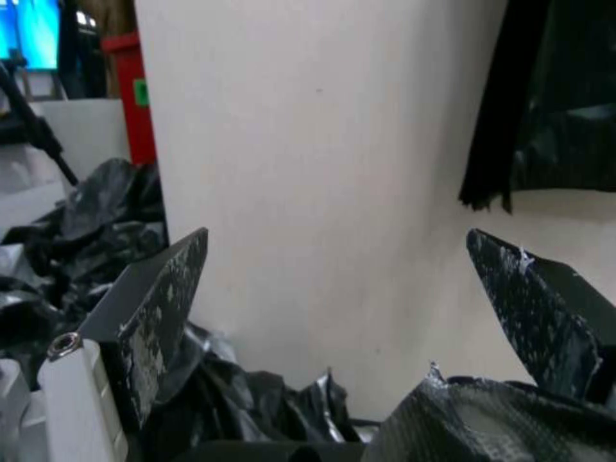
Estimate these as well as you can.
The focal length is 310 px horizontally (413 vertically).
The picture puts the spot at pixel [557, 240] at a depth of 17.5 inches.
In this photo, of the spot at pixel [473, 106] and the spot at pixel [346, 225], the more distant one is the spot at pixel [346, 225].
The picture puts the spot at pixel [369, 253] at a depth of 19.7 inches.
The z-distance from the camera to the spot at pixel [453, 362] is 20.6 inches.
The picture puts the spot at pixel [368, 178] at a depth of 18.4 inches.
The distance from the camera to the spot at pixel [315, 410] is 18.2 inches.
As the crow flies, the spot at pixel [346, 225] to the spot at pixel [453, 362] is 9.9 inches.
